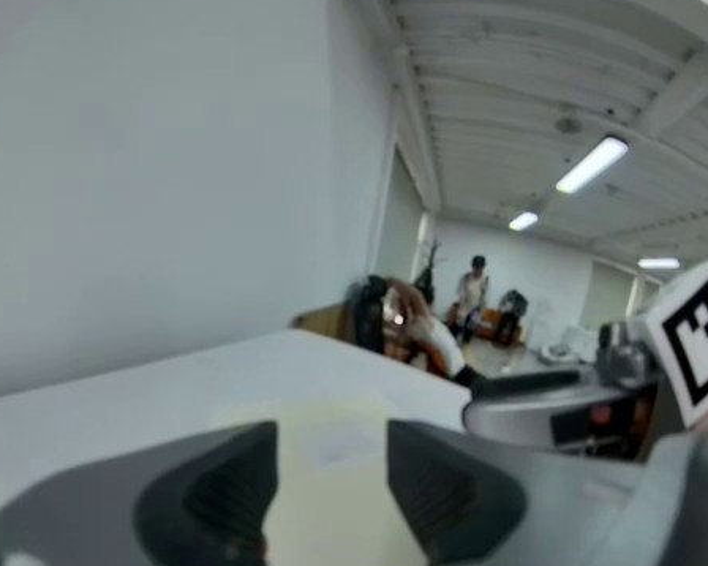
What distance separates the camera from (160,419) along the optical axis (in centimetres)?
24.1

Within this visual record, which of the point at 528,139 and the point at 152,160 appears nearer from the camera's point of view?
the point at 152,160

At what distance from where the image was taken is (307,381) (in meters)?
0.434

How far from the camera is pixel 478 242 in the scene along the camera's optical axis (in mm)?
4890

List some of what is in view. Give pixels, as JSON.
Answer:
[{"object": "folder", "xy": [329, 445]}]

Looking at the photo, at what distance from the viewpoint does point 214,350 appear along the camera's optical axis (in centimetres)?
48.3

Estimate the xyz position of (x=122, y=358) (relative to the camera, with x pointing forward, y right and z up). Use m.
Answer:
(0.365, -0.503, -0.156)

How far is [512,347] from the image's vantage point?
437.0 centimetres

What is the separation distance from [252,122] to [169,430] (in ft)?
2.476

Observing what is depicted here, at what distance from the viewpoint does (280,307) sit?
89.2 cm

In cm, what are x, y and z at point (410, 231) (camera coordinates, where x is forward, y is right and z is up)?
(385.0, 92.2, 84.8)

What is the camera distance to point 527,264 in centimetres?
463.4

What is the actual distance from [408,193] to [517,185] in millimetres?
1676

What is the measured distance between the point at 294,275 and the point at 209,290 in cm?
39.8

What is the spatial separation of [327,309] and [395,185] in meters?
1.987

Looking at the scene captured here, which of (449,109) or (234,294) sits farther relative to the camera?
(449,109)

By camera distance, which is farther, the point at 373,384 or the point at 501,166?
the point at 501,166

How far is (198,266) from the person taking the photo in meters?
0.534
